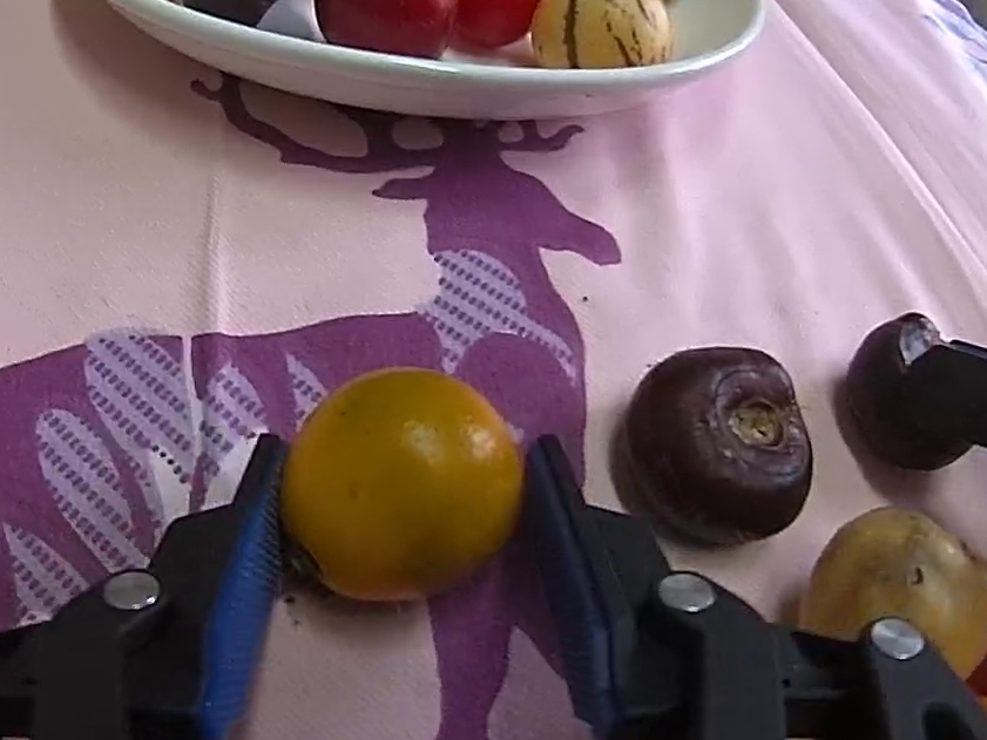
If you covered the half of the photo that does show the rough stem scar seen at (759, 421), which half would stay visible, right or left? Left
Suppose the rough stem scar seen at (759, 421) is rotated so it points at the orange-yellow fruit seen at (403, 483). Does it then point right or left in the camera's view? Left
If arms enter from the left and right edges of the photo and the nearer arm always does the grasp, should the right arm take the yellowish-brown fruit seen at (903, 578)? Yes
